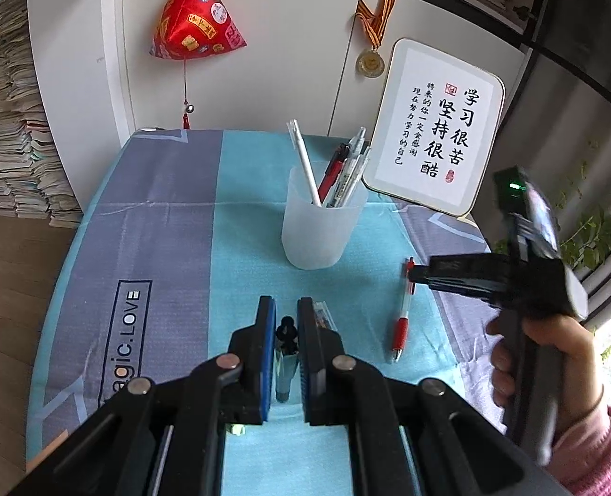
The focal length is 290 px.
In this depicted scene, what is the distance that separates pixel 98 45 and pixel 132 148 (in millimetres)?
309

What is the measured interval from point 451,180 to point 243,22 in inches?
20.31

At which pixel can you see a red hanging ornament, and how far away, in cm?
(196, 20), 35.3 cm

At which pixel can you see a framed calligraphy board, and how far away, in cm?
[437,146], 38.0 cm

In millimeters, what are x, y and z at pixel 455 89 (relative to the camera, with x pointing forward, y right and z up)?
(339, 228, 231)

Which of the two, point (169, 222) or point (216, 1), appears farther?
point (216, 1)

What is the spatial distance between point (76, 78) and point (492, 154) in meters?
1.243

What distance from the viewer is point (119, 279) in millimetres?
258

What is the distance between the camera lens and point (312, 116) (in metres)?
0.670

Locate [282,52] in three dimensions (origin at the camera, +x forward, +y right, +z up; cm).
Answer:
(53.1, -4.5, 43.0)

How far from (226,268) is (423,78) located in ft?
1.218

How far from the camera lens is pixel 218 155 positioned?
0.415m

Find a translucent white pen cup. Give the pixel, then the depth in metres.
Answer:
(322, 227), 0.261 metres

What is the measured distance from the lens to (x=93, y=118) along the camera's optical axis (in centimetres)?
51.5

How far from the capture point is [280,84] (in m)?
0.595

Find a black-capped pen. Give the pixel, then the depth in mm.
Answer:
(285, 358), 119 mm

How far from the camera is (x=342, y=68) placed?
57.5cm

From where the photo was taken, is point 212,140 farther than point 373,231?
Yes

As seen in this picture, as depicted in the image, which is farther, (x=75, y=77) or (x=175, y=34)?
(x=75, y=77)

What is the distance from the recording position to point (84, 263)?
25.7 cm

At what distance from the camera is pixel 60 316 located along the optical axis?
0.213 meters
